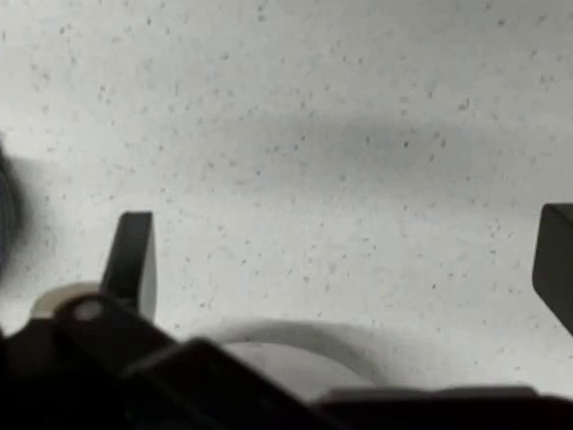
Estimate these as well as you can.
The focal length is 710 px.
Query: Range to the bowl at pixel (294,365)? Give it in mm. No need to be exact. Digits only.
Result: 343
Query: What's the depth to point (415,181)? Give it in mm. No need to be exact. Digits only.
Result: 345
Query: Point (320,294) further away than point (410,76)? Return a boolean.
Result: True
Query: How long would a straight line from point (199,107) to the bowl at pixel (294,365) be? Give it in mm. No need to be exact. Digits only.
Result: 129
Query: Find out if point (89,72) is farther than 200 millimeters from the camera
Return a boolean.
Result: True
